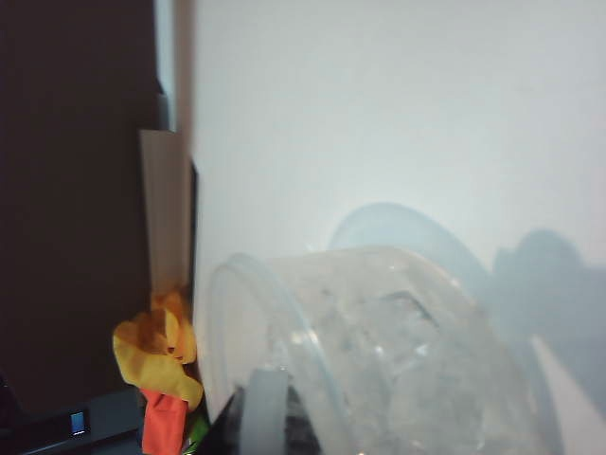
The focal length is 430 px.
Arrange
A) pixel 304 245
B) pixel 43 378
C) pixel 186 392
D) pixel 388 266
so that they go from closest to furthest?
pixel 388 266 → pixel 304 245 → pixel 186 392 → pixel 43 378

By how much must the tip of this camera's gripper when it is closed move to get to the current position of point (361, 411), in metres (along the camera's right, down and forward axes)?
(0.025, 0.018, 0.033)

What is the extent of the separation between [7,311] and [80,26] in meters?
0.510

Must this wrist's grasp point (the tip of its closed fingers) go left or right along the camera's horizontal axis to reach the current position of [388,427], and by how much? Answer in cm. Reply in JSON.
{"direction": "right", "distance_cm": 3.3}

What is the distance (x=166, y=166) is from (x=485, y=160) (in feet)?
1.790

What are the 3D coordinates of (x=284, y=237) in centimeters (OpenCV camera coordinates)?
(-1.7, 0.8, 31.2)

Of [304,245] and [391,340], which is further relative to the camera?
[304,245]

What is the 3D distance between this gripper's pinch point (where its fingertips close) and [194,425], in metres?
0.732

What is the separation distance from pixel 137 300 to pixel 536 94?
851 mm

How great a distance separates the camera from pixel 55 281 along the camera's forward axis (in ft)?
2.401

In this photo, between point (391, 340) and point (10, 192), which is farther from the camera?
point (10, 192)

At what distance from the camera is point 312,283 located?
154 millimetres

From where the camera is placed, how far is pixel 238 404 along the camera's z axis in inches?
3.45

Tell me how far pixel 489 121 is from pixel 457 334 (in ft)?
0.236

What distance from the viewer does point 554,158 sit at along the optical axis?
0.122m

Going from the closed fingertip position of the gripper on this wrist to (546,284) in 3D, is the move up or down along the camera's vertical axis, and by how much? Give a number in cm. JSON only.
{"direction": "up", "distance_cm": 2.0}

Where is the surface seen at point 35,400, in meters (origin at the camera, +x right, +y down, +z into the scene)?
(-0.592, 0.378, 0.935)

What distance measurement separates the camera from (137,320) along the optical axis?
32.72 inches

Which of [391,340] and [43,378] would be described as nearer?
[391,340]

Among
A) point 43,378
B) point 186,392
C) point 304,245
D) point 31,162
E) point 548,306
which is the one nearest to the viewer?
point 548,306

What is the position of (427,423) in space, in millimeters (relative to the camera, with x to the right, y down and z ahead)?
(37, 61, 134)

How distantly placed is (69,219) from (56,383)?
468 mm

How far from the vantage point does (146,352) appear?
31.04 inches

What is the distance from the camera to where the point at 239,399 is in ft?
0.291

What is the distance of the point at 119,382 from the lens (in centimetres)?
102.1

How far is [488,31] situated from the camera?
13.5cm

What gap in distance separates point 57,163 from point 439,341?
1.987 ft
